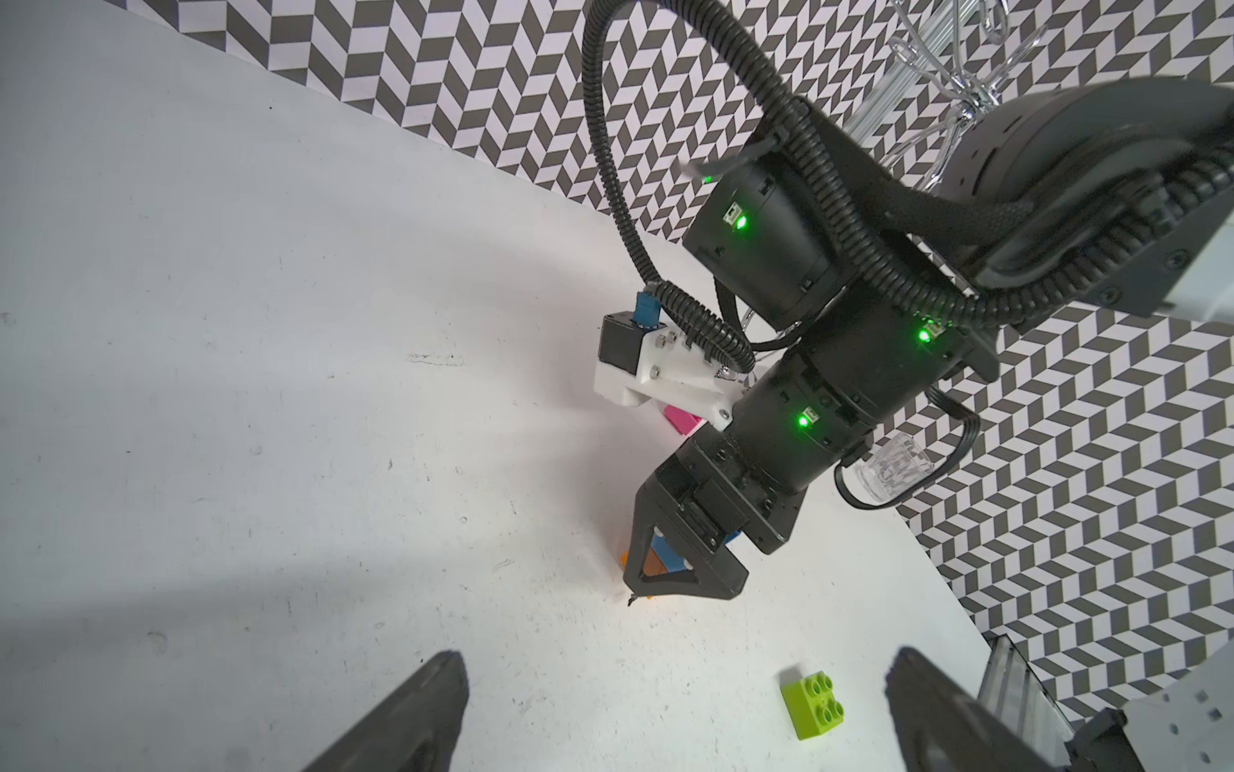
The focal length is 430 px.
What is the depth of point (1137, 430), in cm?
53.5
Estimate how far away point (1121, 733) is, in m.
0.305
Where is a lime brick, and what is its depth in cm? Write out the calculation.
Pixel: (812, 702)
Edges: (790, 715), (834, 697)
Span in pixels = √((834 − 790)² + (715 − 697)²) = 48 px
True span ≈ 3.6 cm
Depth = focal length × true span / span in pixels = 430 × 3.6 / 48 = 32.2 cm
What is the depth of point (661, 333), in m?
0.246
